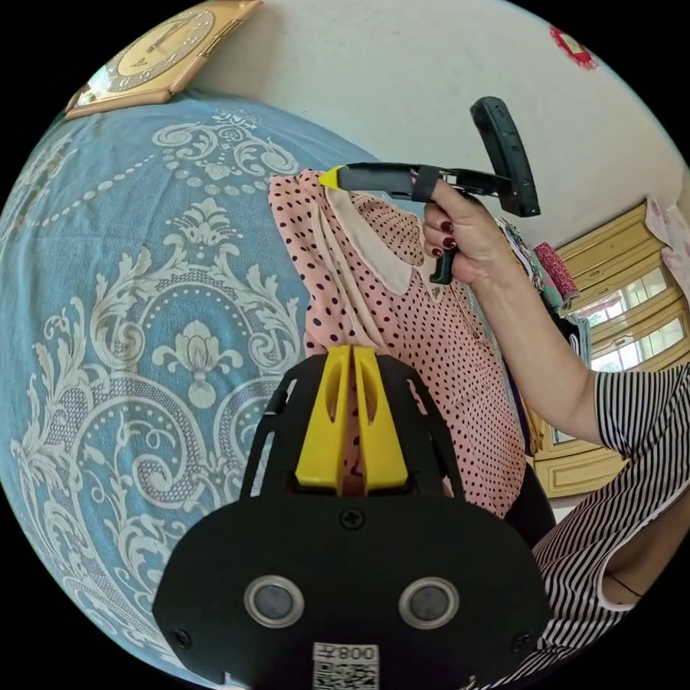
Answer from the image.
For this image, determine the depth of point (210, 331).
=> Approx. 7 inches.
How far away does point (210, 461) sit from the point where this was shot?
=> Approx. 5 inches.
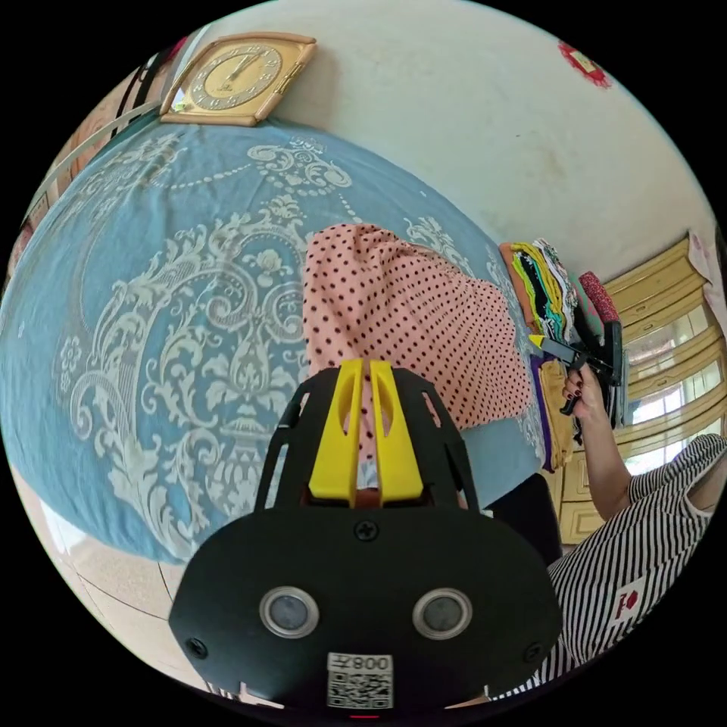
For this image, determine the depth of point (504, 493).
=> Approx. 16 inches.
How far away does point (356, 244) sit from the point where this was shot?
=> Approx. 13 inches.
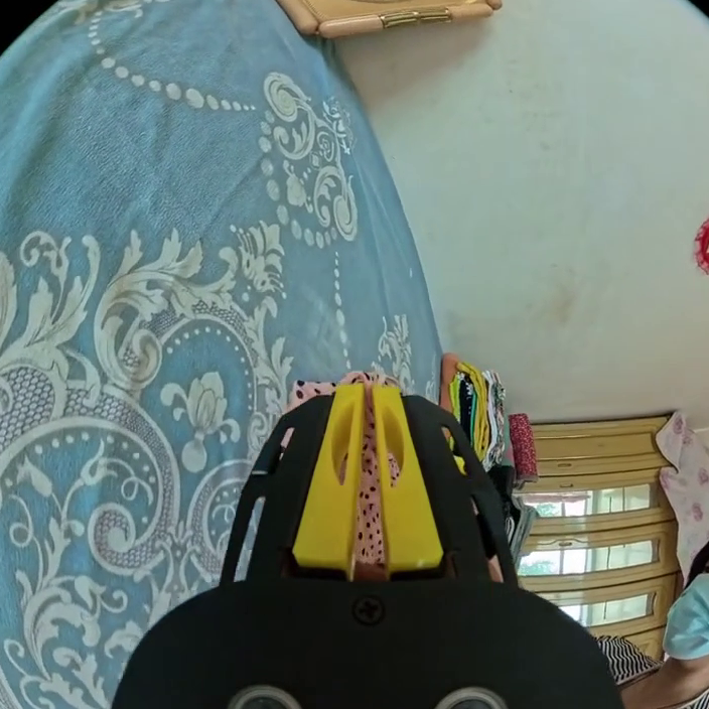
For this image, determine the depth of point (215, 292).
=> Approx. 8 inches.
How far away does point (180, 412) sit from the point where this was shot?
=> Approx. 7 inches.
